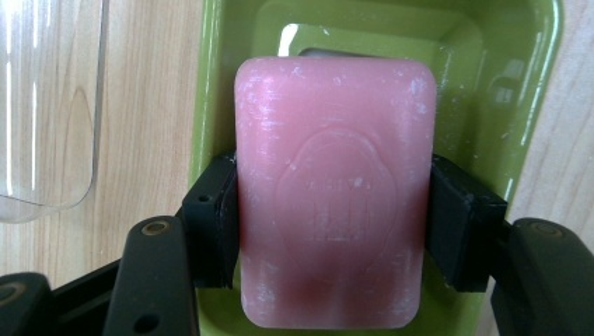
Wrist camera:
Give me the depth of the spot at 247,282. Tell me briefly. Close to 7.6 cm.
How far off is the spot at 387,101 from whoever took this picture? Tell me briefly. About 6.5 cm.
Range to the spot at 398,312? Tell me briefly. That's 7.6 cm.
